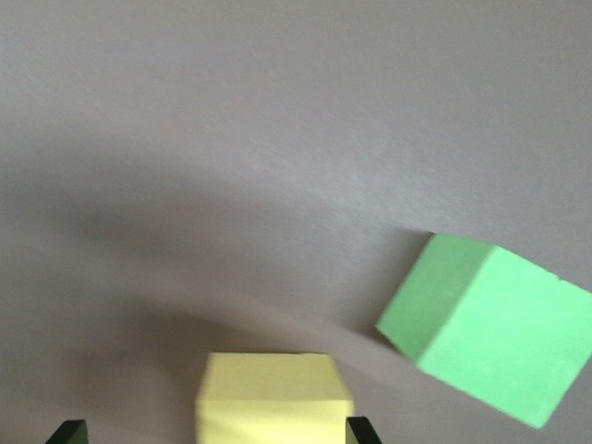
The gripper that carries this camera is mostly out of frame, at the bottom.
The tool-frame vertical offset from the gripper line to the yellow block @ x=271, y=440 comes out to 17 mm down.
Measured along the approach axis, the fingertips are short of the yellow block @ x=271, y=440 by 20 mm.
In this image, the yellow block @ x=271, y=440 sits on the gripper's right.
